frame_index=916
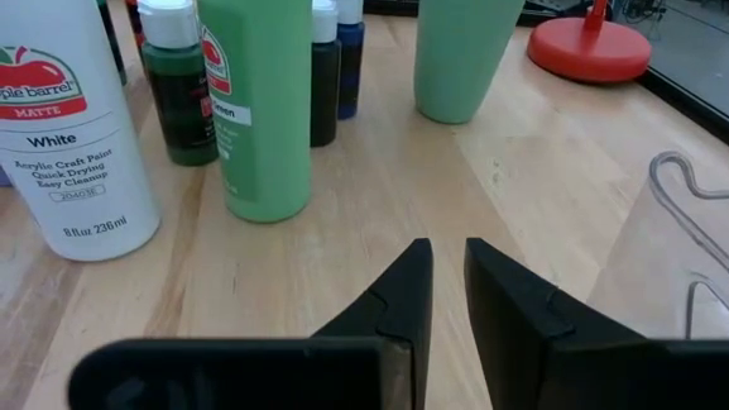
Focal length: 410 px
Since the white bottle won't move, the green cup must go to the left in the image to meet it.
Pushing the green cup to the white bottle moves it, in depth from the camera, closer
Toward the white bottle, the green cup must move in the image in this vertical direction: down.
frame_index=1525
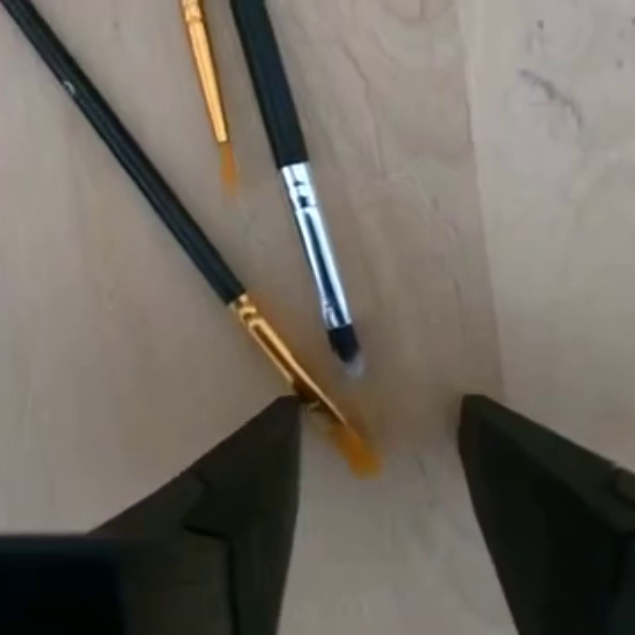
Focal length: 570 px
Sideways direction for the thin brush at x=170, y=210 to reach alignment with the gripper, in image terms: right.
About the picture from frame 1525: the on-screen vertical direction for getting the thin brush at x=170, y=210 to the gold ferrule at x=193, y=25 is up
